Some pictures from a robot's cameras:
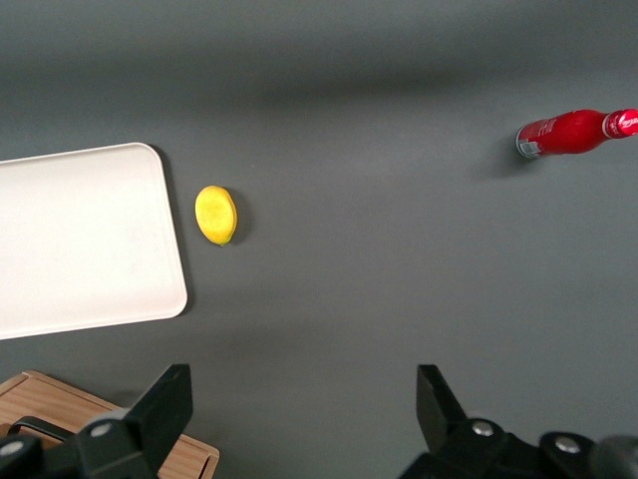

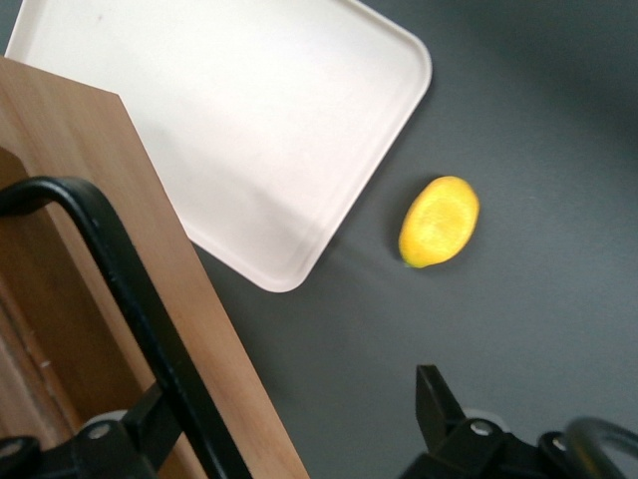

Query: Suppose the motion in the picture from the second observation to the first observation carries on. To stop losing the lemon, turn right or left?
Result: Left.
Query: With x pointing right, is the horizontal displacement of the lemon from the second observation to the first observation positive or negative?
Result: Negative.
